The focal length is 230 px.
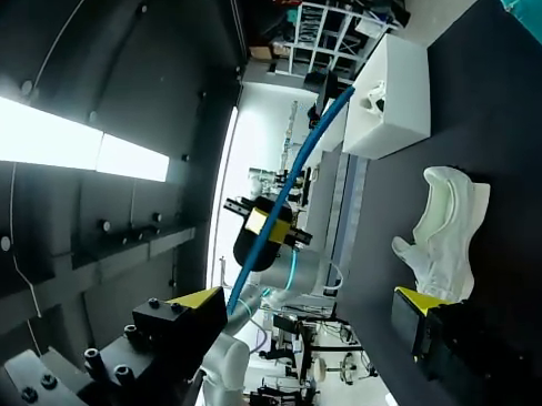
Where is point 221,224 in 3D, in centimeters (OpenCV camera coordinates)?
(-109.4, 46.8, 504.8)

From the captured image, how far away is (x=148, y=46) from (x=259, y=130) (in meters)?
2.990

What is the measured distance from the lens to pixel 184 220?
502.9cm

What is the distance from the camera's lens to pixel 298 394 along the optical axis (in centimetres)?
335.4

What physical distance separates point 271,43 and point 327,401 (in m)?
6.497

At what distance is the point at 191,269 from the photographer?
507.5 centimetres

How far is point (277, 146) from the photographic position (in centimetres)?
482.9

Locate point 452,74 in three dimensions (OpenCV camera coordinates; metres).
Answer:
(0.412, -0.315, 0.364)

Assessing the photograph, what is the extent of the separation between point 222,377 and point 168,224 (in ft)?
14.769

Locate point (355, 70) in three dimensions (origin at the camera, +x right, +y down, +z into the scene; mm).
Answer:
(1582, -2669, 3875)

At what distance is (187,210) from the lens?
5.017 m

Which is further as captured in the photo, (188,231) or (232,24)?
(188,231)

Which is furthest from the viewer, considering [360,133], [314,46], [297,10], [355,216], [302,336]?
[314,46]

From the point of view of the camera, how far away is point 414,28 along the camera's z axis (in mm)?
1760

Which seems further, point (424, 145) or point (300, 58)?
point (300, 58)

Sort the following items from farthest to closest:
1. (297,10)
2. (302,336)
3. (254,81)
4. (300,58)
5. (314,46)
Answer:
(254,81) → (300,58) → (314,46) → (297,10) → (302,336)

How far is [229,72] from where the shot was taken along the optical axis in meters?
4.836

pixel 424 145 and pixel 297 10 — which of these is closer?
pixel 424 145

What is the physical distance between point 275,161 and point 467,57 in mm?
4579

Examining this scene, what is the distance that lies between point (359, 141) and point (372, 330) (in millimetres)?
603

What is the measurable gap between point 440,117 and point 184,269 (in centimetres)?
554.0

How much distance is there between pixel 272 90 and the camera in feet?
15.825

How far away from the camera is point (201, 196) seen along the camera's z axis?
196.52 inches
